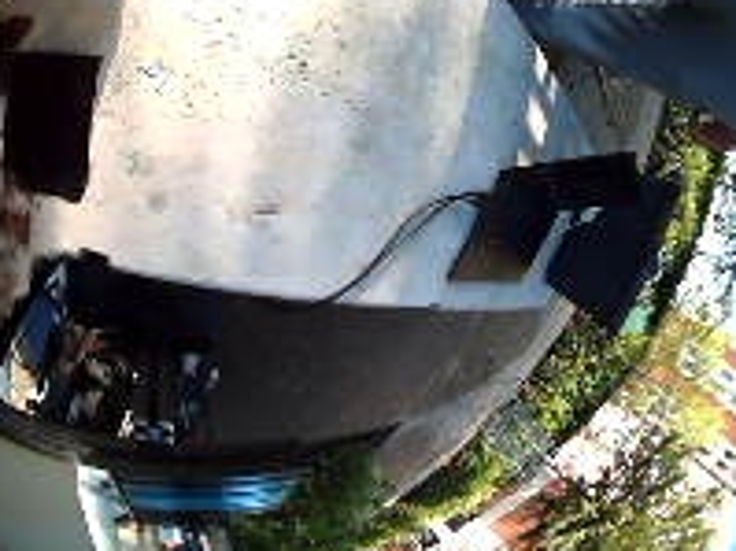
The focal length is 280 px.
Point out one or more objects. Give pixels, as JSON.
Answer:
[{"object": "black panel", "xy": [53, 123]}]

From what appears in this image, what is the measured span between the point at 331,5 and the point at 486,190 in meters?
0.406

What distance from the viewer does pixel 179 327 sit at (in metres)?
0.518

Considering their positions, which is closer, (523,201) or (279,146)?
(279,146)

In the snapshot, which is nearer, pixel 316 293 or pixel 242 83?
pixel 242 83

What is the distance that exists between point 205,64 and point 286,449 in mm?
2068

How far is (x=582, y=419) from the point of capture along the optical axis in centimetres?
350.0

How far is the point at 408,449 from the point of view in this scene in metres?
2.883

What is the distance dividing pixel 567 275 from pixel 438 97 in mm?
744

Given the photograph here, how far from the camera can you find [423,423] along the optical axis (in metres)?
2.542

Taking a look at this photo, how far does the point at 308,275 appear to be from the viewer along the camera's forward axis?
406 millimetres

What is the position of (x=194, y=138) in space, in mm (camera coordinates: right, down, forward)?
(-181, -131, 232)

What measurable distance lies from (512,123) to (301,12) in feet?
1.353

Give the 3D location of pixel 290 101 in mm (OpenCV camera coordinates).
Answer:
(-85, -182, 254)

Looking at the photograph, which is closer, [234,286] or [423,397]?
[234,286]

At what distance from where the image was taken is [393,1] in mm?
229

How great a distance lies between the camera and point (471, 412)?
3.224 m

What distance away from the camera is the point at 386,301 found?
0.527 meters
